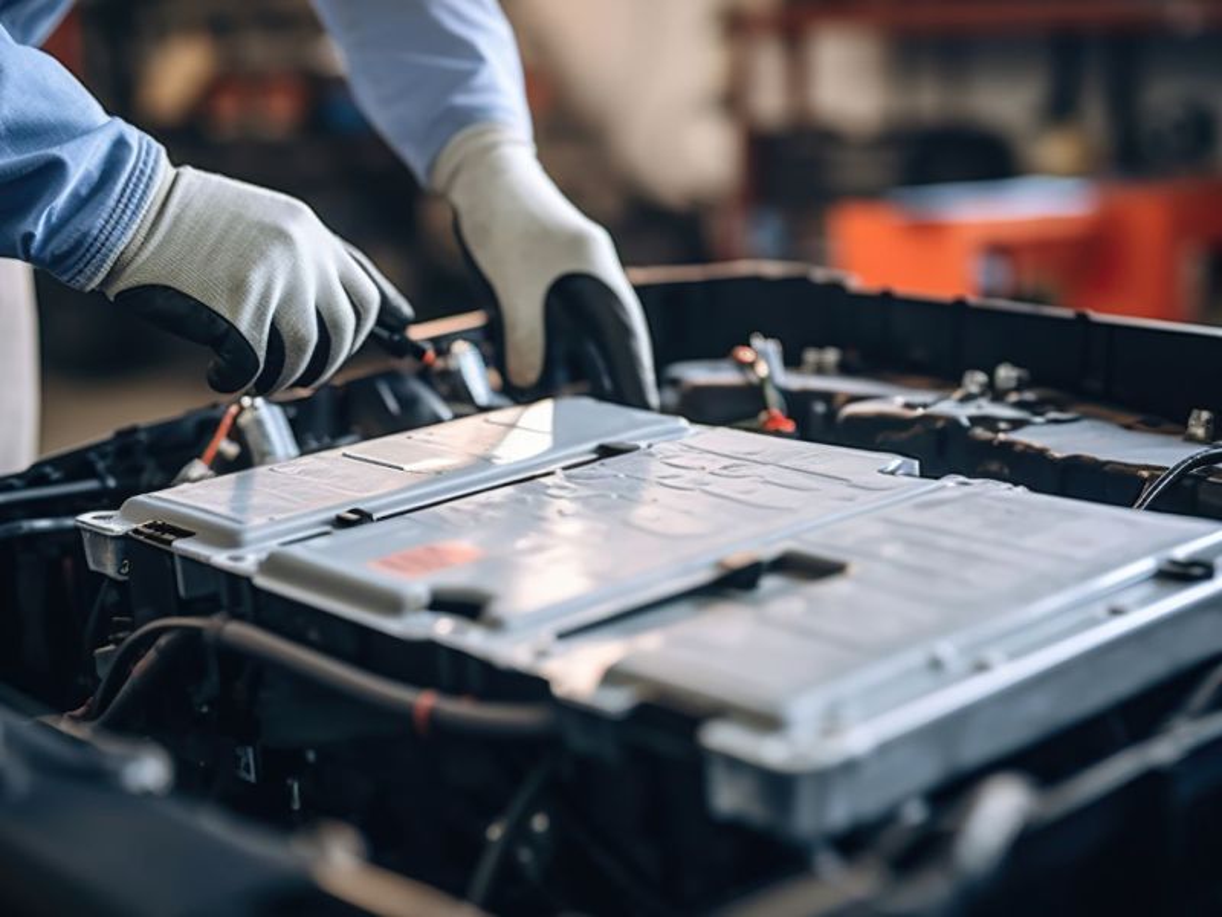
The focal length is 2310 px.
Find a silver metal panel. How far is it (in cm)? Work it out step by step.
Location: (591, 531)
Edges: (261, 586), (935, 485)
Apparent size = √((935 − 261)² + (586 − 485)²) = 682 px
True size ≈ 38.1 cm
Depth = focal length × true size / apparent size = 2310 × 38.1 / 682 = 129.0 cm
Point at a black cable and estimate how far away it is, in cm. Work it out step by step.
Location: (335, 677)
Edges: (124, 641), (555, 723)
Apparent size = √((555 − 124)² + (723 − 641)²) = 439 px
True size ≈ 22.2 cm
Depth = focal length × true size / apparent size = 2310 × 22.2 / 439 = 116.8 cm
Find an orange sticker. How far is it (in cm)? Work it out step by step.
Location: (428, 558)
Edges: (370, 566), (483, 552)
Apparent size = √((483 − 370)² + (566 − 552)²) = 114 px
True size ≈ 6.2 cm
Depth = focal length × true size / apparent size = 2310 × 6.2 / 114 = 125.6 cm
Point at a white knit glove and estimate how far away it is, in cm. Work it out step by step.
Location: (249, 280)
Edges: (136, 231), (365, 335)
Apparent size = √((365 − 136)² + (335 − 231)²) = 252 px
True size ≈ 17.2 cm
Depth = focal length × true size / apparent size = 2310 × 17.2 / 252 = 157.7 cm
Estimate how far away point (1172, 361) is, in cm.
164.2
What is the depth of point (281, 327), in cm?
160.2
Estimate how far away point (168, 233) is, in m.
1.56
